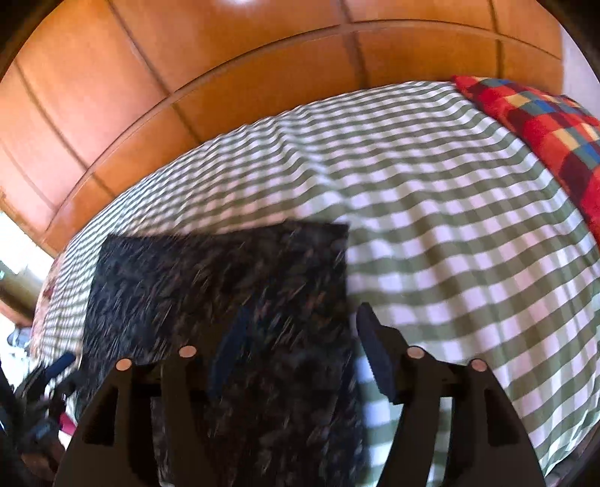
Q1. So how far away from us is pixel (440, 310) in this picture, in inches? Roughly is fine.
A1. 5in.

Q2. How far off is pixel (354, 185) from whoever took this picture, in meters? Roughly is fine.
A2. 0.22m.

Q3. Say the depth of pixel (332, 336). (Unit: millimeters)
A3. 142mm.

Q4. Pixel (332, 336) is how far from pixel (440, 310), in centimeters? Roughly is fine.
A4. 8cm.

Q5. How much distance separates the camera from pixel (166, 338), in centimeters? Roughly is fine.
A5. 19cm.

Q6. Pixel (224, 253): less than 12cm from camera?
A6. No.

